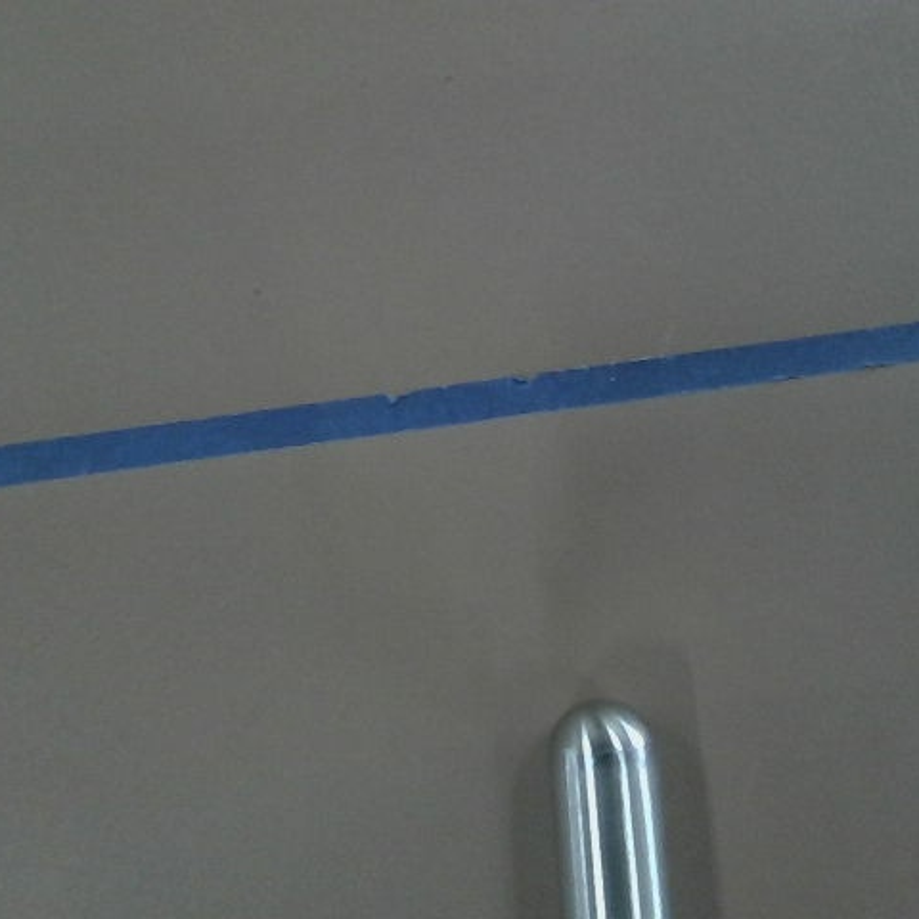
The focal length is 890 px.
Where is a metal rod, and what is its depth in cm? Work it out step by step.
Position in the image: (615, 872)
Endpoints: (560, 816), (660, 808)
Apparent size = √((660 − 560)² + (816 − 808)²) = 100 px
Actual size ≈ 2.3 cm
Depth = focal length × actual size / apparent size = 890 × 2.3 / 100 = 20.5 cm
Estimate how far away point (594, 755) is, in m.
0.200
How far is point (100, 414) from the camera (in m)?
0.215
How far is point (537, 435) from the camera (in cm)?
21.8
